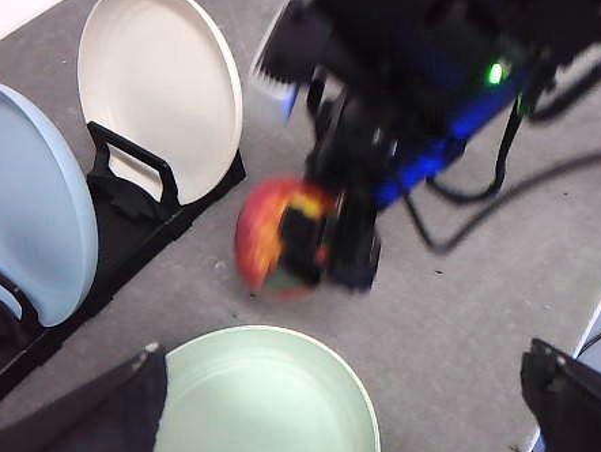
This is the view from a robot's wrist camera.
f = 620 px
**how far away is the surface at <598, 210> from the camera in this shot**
57.1 centimeters

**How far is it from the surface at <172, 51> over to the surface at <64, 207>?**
18.3 centimeters

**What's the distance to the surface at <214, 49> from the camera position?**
53.8 centimeters

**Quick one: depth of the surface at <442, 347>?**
50.0 centimeters

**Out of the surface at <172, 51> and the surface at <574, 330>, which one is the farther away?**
The surface at <172, 51>

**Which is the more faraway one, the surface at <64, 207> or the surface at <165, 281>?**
The surface at <165, 281>

